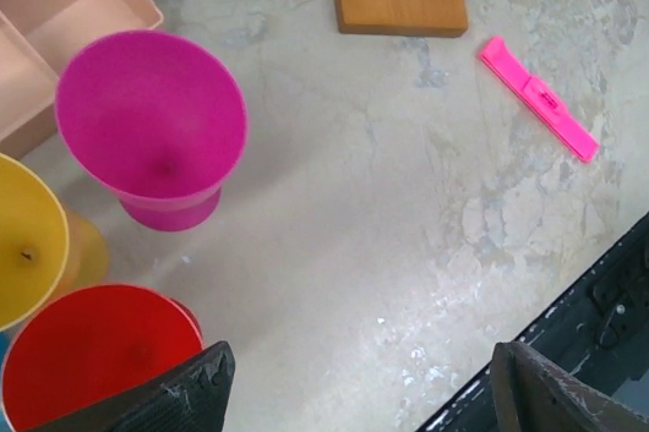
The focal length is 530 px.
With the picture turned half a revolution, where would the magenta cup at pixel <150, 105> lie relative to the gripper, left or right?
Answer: Right
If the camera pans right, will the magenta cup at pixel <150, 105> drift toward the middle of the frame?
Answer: No
